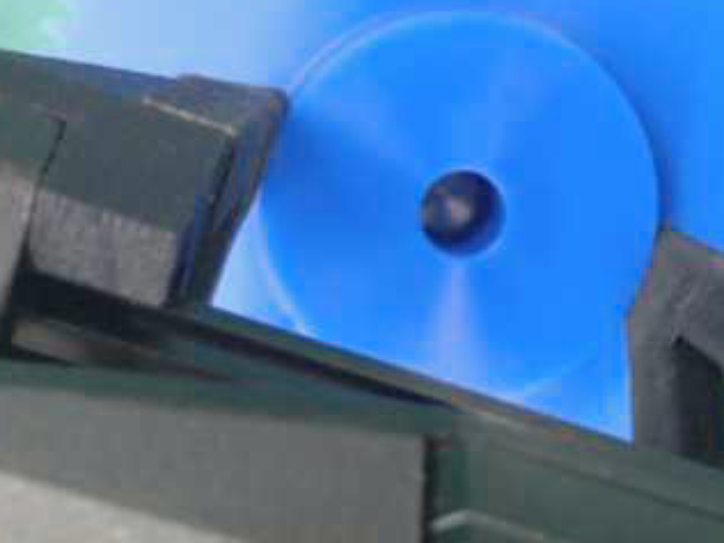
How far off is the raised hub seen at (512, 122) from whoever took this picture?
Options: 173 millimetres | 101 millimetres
173 millimetres
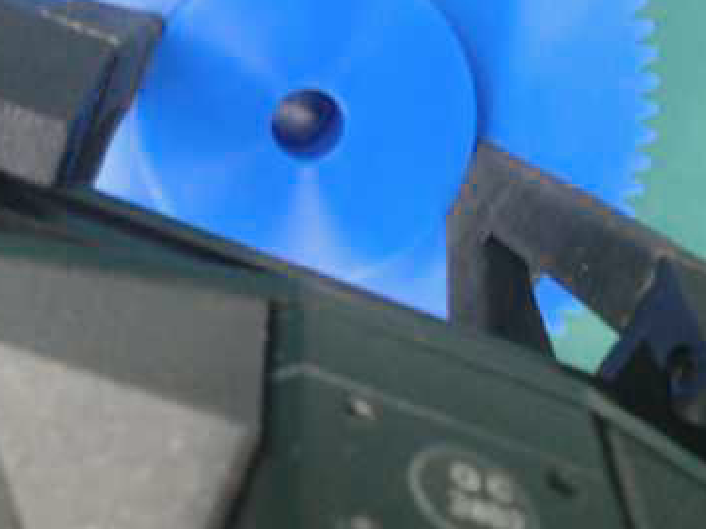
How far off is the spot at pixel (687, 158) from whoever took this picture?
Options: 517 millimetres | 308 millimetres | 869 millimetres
308 millimetres
